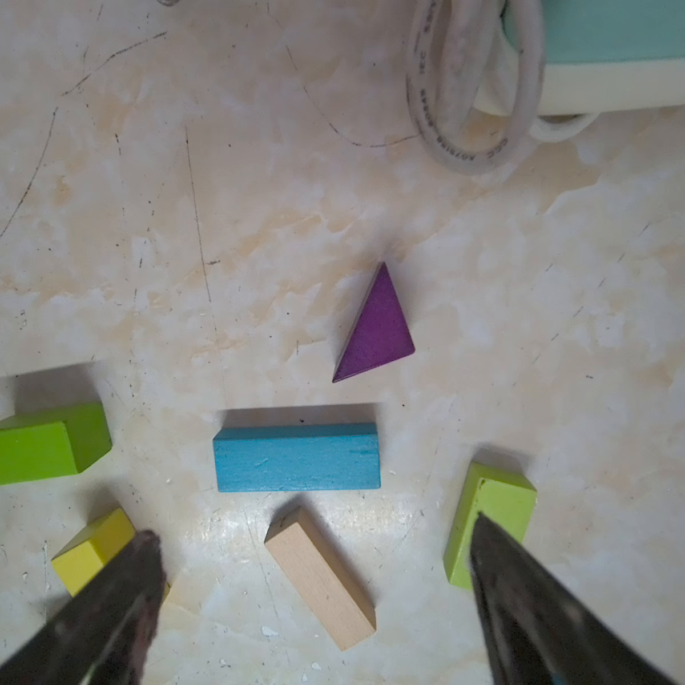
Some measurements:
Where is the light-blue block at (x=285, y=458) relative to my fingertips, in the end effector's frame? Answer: left by 1.8 cm, down by 6.1 cm, forward by 9.4 cm
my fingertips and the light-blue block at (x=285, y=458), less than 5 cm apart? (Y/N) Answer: N
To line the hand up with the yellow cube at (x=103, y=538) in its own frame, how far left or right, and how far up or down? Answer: left by 12.3 cm, down by 10.8 cm
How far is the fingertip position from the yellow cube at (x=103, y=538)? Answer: 18.4 cm
